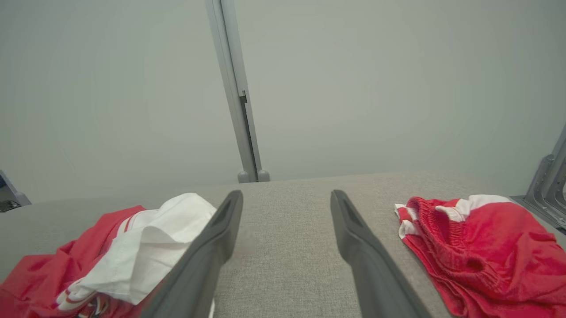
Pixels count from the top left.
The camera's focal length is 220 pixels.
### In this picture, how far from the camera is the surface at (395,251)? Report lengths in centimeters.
24.3

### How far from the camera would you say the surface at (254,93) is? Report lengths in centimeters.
63.8

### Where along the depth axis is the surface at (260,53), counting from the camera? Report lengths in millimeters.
585

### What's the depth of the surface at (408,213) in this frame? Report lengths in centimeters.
25.9

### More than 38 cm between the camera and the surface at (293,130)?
Yes.

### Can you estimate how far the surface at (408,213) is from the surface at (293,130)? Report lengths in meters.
0.481

